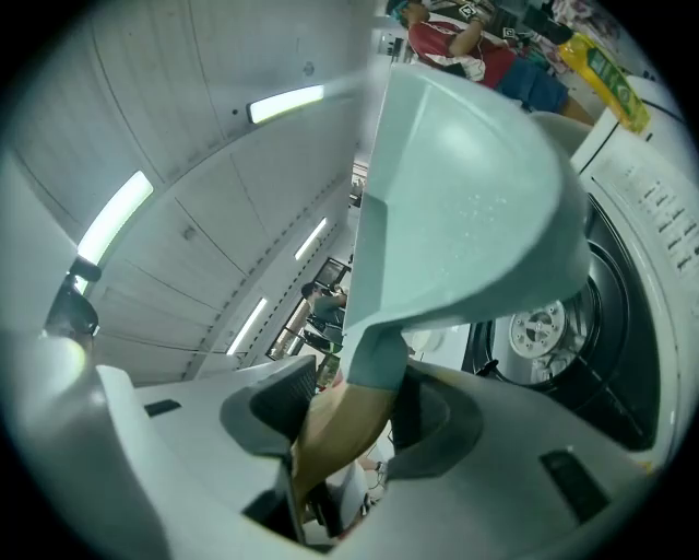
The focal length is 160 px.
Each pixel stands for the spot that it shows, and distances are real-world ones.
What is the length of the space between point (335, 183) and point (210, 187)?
9.320 ft

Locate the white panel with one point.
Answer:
(651, 218)

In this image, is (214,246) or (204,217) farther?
(214,246)

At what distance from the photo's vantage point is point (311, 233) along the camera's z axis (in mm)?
3129

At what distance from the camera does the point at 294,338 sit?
393.3 cm

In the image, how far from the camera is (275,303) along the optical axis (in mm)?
3810

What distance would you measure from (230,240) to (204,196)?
68.9 centimetres

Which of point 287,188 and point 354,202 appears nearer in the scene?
point 287,188

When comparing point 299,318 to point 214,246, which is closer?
point 214,246

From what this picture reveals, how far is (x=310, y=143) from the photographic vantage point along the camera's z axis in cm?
217.2

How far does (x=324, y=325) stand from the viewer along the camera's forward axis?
1.500 m

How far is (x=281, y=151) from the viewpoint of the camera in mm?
1786

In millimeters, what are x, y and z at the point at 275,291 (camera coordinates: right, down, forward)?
(-1640, 269, 3531)

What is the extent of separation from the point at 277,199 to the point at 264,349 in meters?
3.510

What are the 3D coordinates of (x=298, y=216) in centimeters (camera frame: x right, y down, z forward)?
(-97.0, -123.7, 301.9)

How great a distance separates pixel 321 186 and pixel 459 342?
12.015 feet

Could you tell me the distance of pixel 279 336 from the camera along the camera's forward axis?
12.793ft

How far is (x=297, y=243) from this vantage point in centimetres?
319.2
